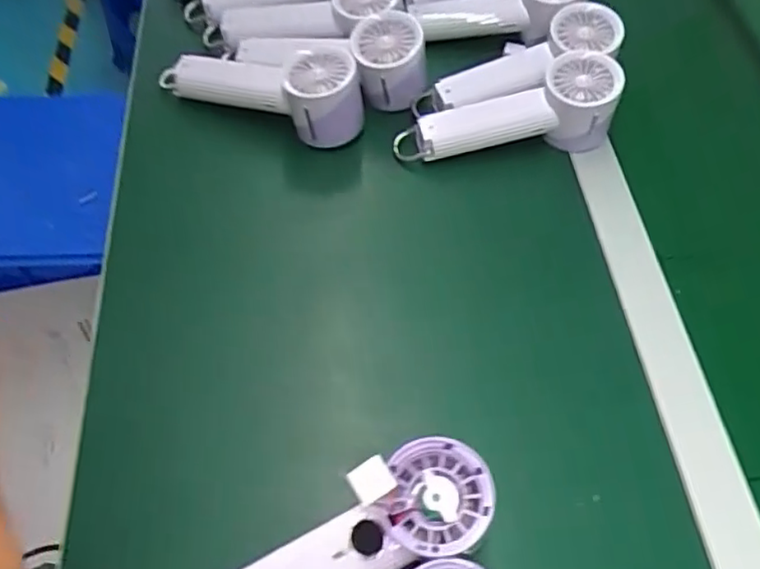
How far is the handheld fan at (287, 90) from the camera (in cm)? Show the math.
Edge pixels: (160, 86), (359, 74)
True span ≈ 18.2 cm
Span in pixels = sqrt((359 - 160)^2 + (86 - 74)^2) = 199 px
Focal length ≈ 640 px
Distance from the camera = focal length * true span / span in pixels = 640 * 18.2 / 199 = 58.5 cm
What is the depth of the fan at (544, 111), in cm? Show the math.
Edge pixels: (393, 138), (611, 124)
True span ≈ 19.5 cm
Span in pixels = sqrt((611 - 393)^2 + (138 - 124)^2) = 218 px
Distance from the camera = focal length * true span / span in pixels = 640 * 19.5 / 218 = 57.2 cm
